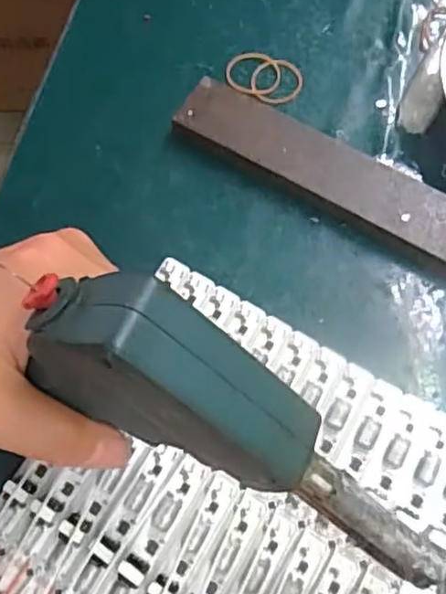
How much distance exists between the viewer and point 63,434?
234mm

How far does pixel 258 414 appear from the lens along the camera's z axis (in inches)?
7.92

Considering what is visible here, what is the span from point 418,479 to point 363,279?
0.10m

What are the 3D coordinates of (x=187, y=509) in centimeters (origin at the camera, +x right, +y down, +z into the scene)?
(-1.5, 9.2, 30.8)

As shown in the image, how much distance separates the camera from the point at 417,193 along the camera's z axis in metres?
0.34

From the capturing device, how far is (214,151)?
1.181ft

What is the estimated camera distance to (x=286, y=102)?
37.8 centimetres

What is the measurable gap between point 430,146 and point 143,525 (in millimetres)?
244

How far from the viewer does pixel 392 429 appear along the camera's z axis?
12.35 inches

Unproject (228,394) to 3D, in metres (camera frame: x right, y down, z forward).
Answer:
(0.002, 0.027, 0.196)

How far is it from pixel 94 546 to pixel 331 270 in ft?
0.55

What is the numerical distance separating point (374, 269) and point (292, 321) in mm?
51

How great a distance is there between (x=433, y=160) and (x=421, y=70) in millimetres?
57

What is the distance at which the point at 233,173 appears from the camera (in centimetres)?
36.1

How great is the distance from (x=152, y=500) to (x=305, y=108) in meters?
0.22

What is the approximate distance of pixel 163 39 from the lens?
15.89 inches

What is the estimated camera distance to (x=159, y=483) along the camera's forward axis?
31.1 cm

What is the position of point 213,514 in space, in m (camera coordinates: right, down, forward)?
(-0.004, 0.094, 0.307)
